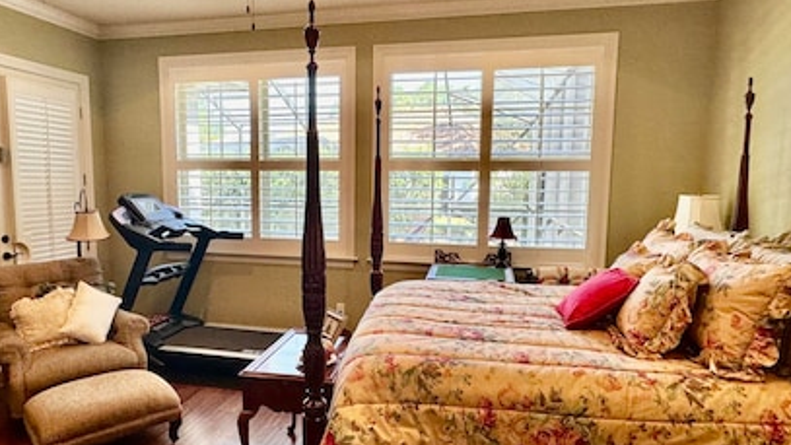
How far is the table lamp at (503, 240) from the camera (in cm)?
374.8
